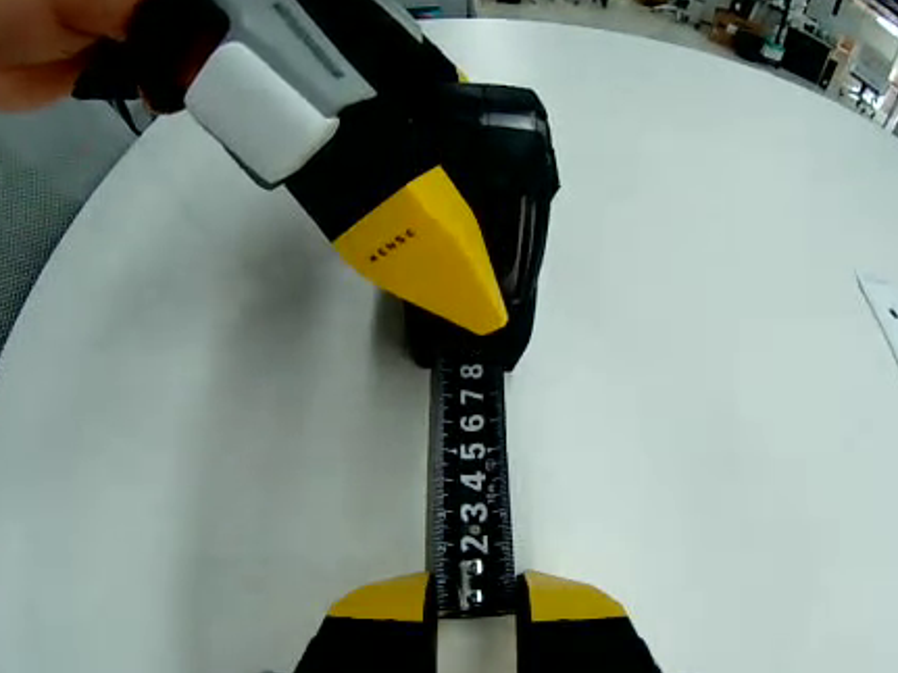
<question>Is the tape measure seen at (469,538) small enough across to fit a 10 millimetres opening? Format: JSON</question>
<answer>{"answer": false}</answer>
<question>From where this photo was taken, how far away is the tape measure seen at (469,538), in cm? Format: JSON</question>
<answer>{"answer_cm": 11.7}</answer>
